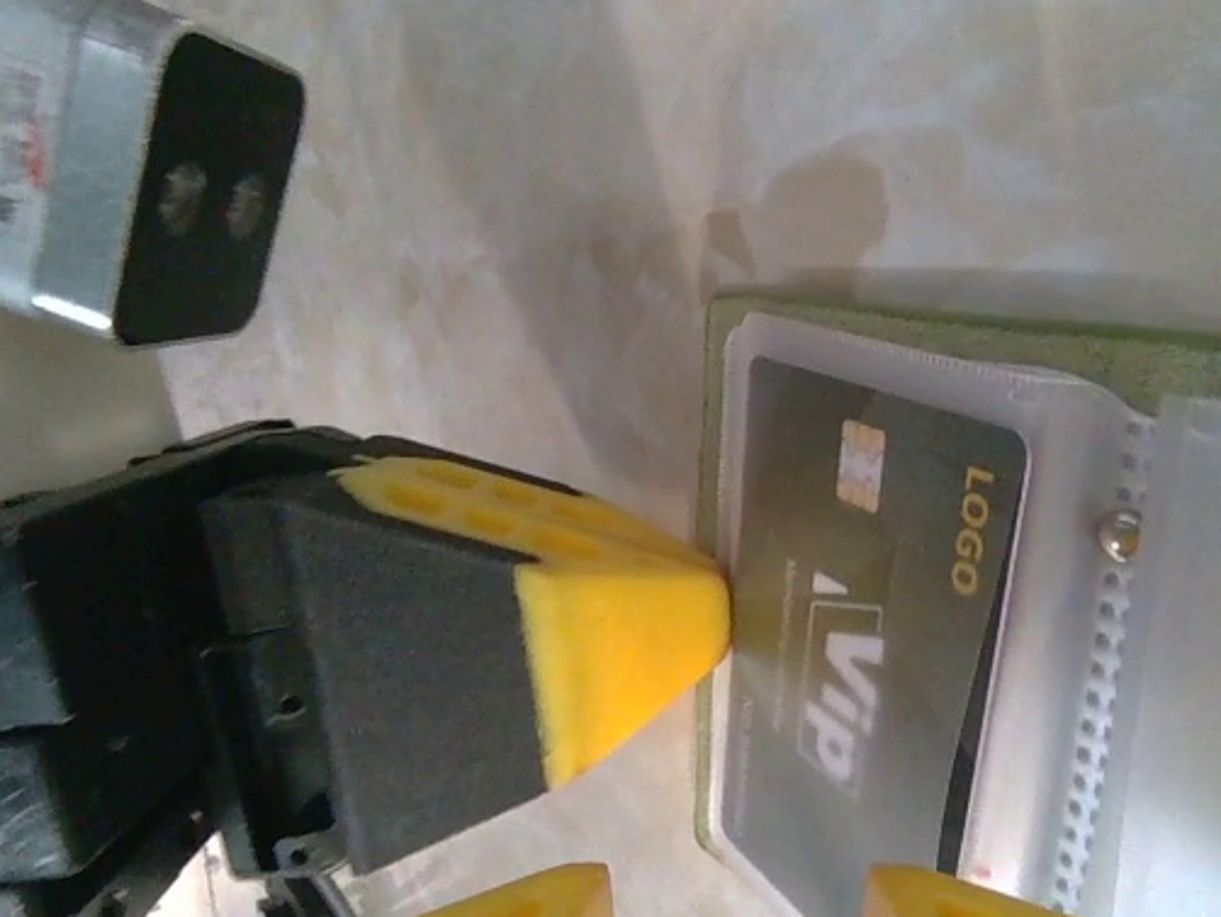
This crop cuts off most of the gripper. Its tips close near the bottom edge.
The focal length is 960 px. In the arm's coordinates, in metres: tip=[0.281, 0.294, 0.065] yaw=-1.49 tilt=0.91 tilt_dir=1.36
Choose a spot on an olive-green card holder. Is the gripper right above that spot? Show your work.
Olive-green card holder: at (930, 334)
Going straight down, the gripper lands at: (1033, 769)
Error right in the picture: about -0.022 m
Error up in the picture: about 0.055 m
Picture right, in the arm's axes = (cos(yaw), sin(yaw)) = (cos(-1.49), sin(-1.49)) = (0.081, -0.997)
Picture up, in the arm's axes = (-sin(yaw), cos(yaw)) = (0.997, 0.081)
Move = error right * picture right + error up * picture up = -0.022 * (0.081, -0.997) + 0.055 * (0.997, 0.081) = (0.053, 0.026) m
Goal = tip + move = (0.281, 0.294) + (0.053, 0.026) = (0.334, 0.320) m
Length of the move = sqrt(0.053^2 + 0.026^2) = 0.059 m
Lined up (within 0.02 m)? 0.059 >= 0.02, so no
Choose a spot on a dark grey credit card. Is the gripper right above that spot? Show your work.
Dark grey credit card: at (893, 604)
Going straight down, the gripper lands at: (1033, 769)
Error right in the picture: about -0.018 m
Error up in the picture: about 0.020 m
Picture right, in the arm's axes = (cos(yaw), sin(yaw)) = (cos(-1.49), sin(-1.49)) = (0.081, -0.997)
Picture up, in the arm's axes = (-sin(yaw), cos(yaw)) = (0.997, 0.081)
Move = error right * picture right + error up * picture up = -0.018 * (0.081, -0.997) + 0.020 * (0.997, 0.081) = (0.018, 0.020) m
Goal = tip + move = (0.281, 0.294) + (0.018, 0.020) = (0.299, 0.314) m
Length of the move = sqrt(0.018^2 + 0.020^2) = 0.027 m
Lined up (within 0.02 m)? 0.027 >= 0.02, so no
